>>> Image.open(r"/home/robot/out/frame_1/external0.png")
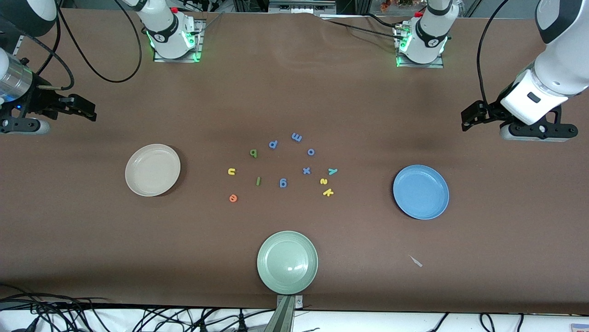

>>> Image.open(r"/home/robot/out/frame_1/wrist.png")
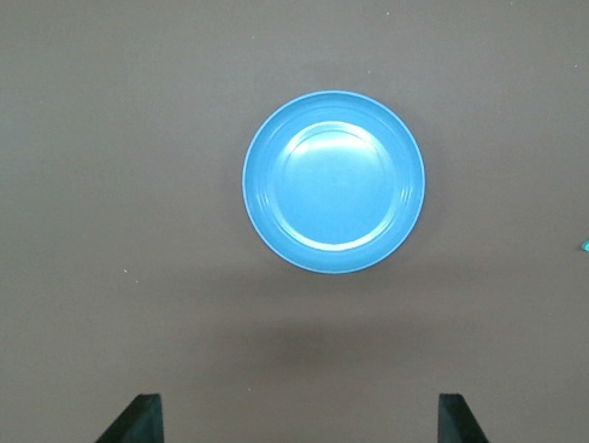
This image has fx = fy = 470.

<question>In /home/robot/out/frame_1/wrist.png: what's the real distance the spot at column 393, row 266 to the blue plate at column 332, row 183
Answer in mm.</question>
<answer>Estimated: 118mm.</answer>
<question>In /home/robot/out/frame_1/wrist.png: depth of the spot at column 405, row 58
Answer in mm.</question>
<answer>About 508mm.</answer>
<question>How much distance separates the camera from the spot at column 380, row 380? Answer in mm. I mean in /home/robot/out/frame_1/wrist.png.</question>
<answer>Looks like 550mm.</answer>
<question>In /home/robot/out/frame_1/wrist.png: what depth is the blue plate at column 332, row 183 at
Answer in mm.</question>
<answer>Around 521mm.</answer>
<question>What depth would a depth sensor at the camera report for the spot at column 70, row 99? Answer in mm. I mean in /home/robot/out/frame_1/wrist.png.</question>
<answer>The depth is 540mm.</answer>
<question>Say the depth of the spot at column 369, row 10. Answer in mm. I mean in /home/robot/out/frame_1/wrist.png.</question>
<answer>Around 506mm.</answer>
